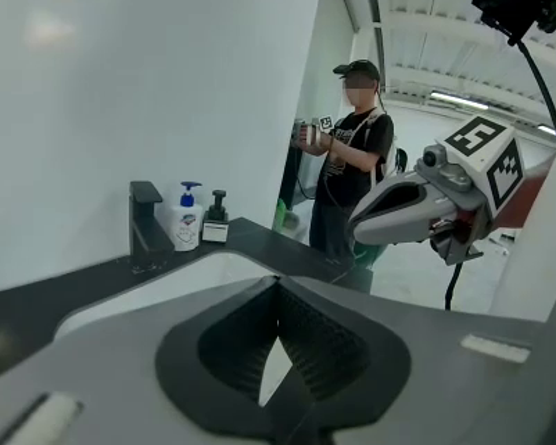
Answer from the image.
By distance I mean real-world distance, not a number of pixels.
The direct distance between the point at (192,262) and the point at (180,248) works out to 4.8cm.
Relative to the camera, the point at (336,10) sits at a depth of 119.4cm.
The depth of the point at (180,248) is 49.5cm.
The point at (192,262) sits 48.2cm from the camera.
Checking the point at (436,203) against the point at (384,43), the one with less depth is the point at (436,203).
